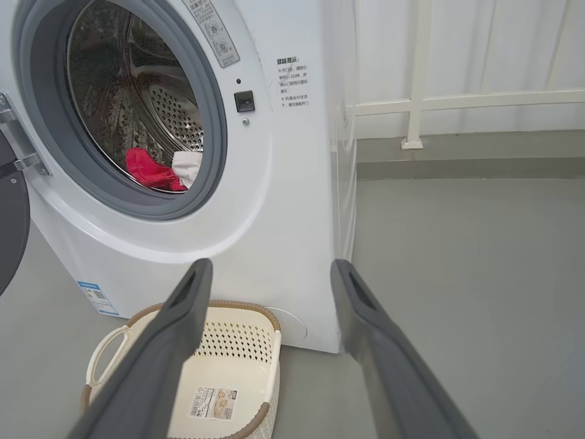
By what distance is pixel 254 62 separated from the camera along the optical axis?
0.306 m

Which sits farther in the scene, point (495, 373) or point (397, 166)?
point (397, 166)

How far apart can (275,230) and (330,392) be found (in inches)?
11.90

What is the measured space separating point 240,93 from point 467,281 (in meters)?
0.614

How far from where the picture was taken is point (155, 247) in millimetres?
509

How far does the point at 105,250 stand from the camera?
52.4cm

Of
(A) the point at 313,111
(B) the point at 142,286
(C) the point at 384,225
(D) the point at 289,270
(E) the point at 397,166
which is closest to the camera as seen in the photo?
(A) the point at 313,111

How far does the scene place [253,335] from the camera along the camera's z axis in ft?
1.741

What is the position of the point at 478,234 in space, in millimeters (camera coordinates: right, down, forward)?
(465, 38, 798)

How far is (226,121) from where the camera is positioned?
1.156 feet

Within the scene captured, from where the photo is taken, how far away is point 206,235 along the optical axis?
1.529 feet

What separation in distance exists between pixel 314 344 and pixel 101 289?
1.531 feet

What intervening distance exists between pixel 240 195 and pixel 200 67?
6.44 inches

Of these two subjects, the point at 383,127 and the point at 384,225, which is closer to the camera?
the point at 384,225

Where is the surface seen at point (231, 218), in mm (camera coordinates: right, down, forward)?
(-91, 0, 435)

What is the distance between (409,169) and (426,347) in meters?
0.659

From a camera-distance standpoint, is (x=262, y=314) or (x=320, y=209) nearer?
(x=320, y=209)

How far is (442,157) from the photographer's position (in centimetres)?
102.7

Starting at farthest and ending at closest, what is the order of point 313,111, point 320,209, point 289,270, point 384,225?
point 384,225
point 289,270
point 320,209
point 313,111

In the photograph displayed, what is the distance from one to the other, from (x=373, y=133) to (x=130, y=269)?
3.156 ft

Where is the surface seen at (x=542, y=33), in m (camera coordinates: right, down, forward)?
(0.710, -0.529, 0.884)

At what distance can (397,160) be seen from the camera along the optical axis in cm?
105.2

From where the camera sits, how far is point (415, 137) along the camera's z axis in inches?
42.83
